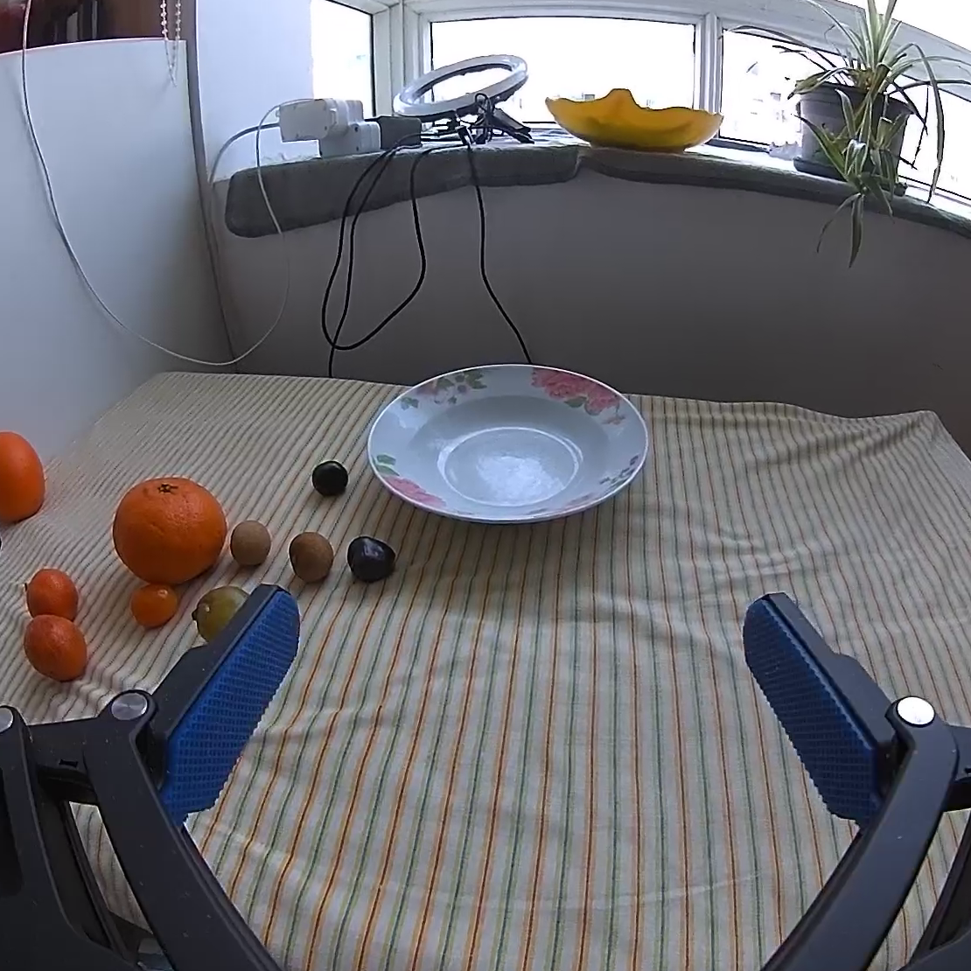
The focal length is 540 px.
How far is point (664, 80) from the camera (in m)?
1.027
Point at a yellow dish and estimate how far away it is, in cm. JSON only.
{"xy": [633, 120], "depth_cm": 44.1}
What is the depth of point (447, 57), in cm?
106.2
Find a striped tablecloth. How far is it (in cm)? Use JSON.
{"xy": [558, 720], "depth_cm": 20.9}
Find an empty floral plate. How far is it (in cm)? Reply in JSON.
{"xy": [426, 422], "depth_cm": 37.9}
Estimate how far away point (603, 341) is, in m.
0.570
